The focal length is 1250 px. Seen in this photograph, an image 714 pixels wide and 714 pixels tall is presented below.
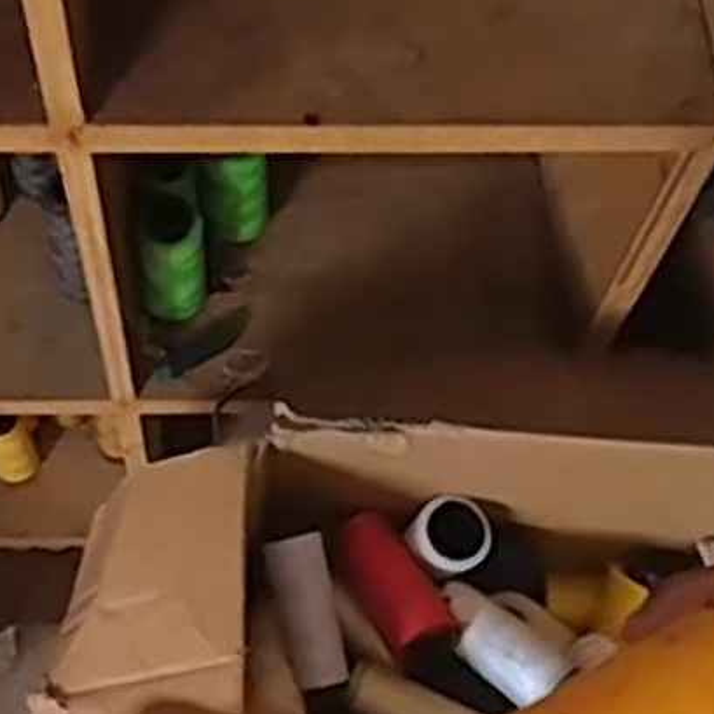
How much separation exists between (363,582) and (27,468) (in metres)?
0.430

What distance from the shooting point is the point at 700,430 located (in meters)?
0.906

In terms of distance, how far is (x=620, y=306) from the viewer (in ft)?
2.819

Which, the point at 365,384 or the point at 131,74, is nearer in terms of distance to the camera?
the point at 131,74

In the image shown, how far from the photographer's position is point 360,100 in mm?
640

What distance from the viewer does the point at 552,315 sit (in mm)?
951

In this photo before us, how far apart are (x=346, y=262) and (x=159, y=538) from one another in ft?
0.947

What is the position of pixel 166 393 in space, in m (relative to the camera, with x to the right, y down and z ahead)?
(-0.139, 0.027, 0.902)

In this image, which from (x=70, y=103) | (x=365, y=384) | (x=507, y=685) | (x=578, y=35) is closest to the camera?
(x=70, y=103)

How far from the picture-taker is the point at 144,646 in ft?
2.419

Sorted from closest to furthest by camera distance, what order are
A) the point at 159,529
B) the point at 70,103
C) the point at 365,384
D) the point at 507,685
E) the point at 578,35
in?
the point at 70,103
the point at 578,35
the point at 159,529
the point at 507,685
the point at 365,384

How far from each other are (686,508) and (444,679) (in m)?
0.224

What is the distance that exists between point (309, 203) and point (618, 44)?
0.345 metres

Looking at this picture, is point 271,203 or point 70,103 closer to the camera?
point 70,103

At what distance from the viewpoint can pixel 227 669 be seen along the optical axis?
0.687 metres

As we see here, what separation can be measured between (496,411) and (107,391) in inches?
11.05

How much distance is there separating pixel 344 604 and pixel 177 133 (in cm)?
36.8

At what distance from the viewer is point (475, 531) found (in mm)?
838

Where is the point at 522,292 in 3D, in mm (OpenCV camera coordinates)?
(123, -48, 954)

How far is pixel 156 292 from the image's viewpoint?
89.0 cm

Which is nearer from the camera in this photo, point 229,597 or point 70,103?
point 70,103

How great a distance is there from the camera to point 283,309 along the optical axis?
91.8 centimetres

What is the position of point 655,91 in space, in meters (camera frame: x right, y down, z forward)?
(0.152, -0.135, 0.660)
